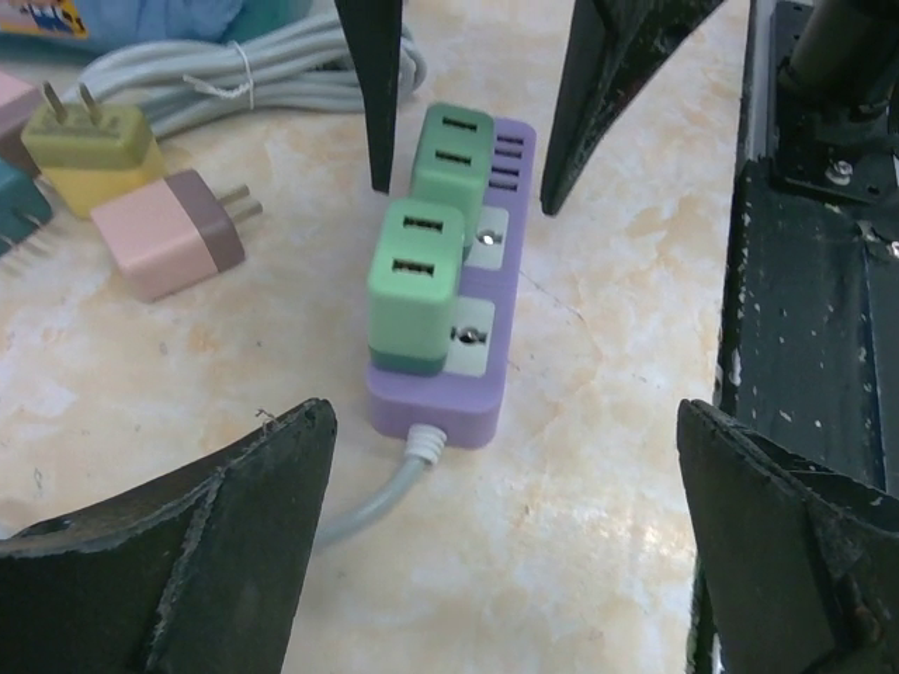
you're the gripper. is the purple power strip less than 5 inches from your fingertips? Yes.
